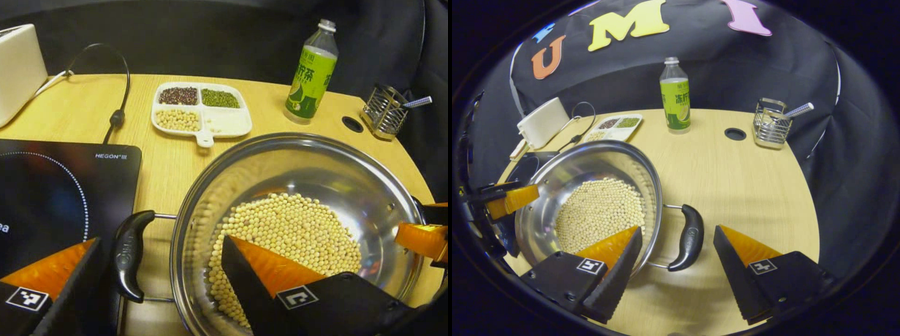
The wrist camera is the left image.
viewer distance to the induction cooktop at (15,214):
5.4 in
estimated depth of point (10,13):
9.6 in
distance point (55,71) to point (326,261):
26.1 in
